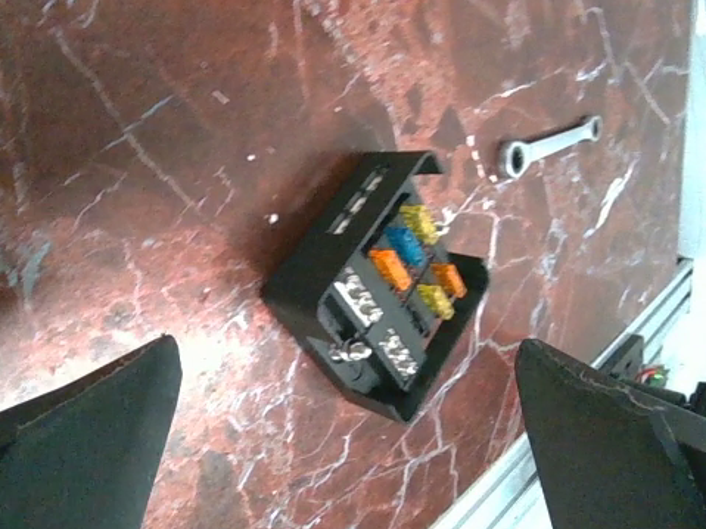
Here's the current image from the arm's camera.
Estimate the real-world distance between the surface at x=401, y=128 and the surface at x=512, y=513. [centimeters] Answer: 29.0 centimetres.
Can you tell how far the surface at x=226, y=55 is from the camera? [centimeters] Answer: 19.6 centimetres.
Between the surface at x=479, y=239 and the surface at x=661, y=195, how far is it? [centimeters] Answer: 33.9 centimetres.
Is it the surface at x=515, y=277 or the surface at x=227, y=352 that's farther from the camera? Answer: The surface at x=515, y=277.
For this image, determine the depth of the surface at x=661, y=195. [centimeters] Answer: 57.1 centimetres.
